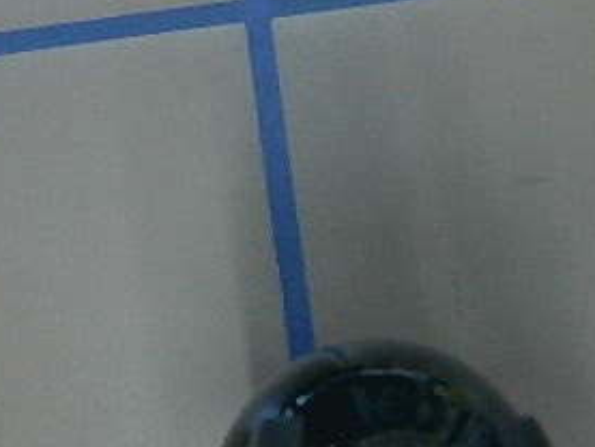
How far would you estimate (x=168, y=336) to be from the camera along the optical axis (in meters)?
0.373

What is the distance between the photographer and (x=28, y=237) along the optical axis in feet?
1.252

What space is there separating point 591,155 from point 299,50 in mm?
122

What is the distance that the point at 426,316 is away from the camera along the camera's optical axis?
1.221ft

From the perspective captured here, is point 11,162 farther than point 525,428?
Yes

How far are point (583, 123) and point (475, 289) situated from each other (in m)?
0.078

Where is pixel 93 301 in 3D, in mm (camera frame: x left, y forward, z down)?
(76, 377, 29)

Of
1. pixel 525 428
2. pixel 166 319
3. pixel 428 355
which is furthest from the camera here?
pixel 166 319

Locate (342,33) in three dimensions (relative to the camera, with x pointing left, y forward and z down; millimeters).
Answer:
(-18, 393, -76)

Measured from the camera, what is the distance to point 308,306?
374 millimetres

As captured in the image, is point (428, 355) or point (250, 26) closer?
point (428, 355)

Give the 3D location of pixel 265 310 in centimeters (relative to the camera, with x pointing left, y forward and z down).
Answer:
(1.2, 37.4, 3.2)

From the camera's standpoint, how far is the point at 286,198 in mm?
382

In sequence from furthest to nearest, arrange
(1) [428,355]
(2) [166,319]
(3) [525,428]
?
(2) [166,319] > (1) [428,355] > (3) [525,428]

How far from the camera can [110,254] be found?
0.380 meters

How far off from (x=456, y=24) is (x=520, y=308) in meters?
0.115

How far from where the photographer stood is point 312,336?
371 millimetres

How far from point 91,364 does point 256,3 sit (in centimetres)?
15.4

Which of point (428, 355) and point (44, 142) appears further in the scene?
point (44, 142)

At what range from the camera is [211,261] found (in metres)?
0.378

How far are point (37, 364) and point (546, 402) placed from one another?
0.186 metres

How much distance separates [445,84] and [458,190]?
43mm

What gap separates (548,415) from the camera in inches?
14.35
